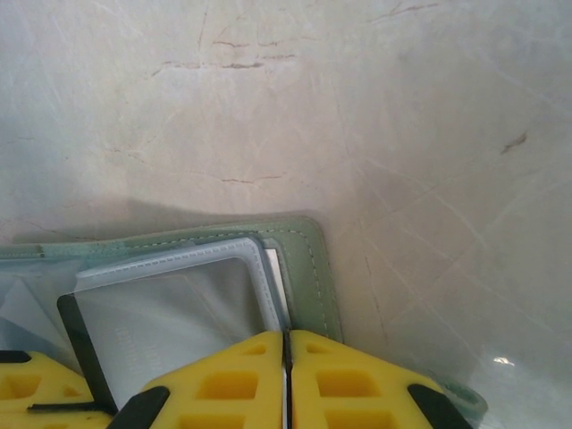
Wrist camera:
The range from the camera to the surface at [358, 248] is 81 mm.
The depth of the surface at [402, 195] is 73 mm.
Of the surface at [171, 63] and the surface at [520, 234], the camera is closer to the surface at [520, 234].
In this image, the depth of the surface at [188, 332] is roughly 103 mm.
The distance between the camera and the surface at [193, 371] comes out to 68 mm.
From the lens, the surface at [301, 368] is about 68 mm away.
